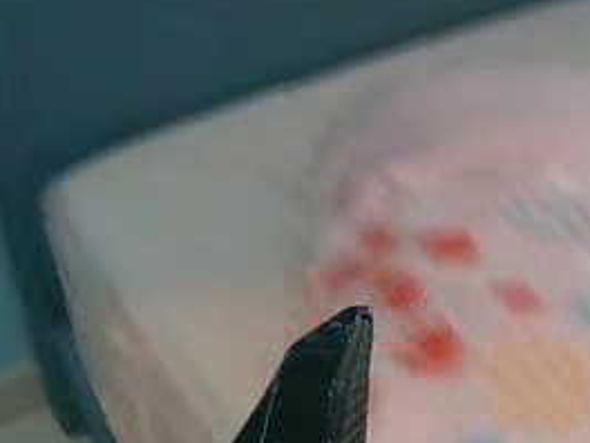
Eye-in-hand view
Check whether the spot at (30, 242) lies at a greater depth than the spot at (524, 419). Yes or no?
yes
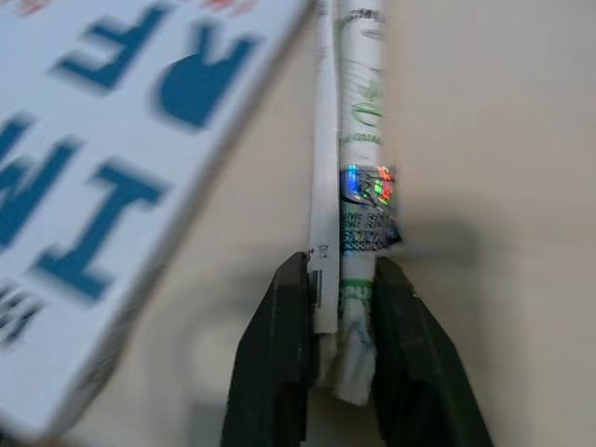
Check whether the spot at (166, 390) lies at a greater depth than the spot at (98, 45). Yes or no?
no
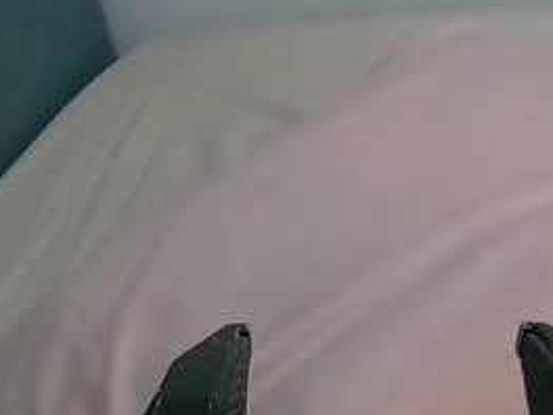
Check whether the spot at (426, 332) lies at a greater depth than the spot at (443, 191). Yes or no?
no
